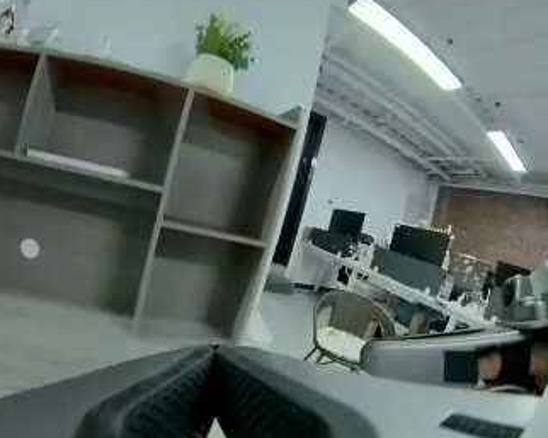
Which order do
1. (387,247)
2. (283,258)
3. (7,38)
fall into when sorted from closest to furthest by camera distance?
(7,38)
(387,247)
(283,258)

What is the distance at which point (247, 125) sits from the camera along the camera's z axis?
1.957 ft

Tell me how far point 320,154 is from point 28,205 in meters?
3.517

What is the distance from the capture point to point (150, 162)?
1.751 ft

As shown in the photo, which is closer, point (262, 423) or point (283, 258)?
point (262, 423)

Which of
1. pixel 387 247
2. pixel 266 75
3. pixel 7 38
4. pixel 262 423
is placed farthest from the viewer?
pixel 387 247

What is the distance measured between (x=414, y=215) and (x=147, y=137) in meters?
4.766

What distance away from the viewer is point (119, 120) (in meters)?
0.484

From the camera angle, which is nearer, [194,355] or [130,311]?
[194,355]

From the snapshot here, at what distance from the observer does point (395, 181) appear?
13.627ft

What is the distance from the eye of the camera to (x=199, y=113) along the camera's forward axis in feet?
1.851

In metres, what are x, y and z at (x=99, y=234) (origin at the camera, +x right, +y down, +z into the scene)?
(-0.399, 0.036, 0.499)

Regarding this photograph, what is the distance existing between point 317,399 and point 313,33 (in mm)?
869

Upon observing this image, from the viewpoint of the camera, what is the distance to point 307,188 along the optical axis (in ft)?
11.949

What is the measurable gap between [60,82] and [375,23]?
1786 mm

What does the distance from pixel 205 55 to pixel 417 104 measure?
3317mm

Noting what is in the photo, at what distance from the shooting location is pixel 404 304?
2.493 metres

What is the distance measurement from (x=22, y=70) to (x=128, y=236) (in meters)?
0.467

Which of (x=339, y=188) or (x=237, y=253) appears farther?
(x=339, y=188)

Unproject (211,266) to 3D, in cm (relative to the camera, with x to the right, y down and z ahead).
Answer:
(-15.7, 12.5, 64.1)

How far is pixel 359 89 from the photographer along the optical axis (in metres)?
2.706

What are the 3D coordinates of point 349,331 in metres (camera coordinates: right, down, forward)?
(0.532, 0.744, 1.682)

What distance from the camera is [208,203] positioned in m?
0.612
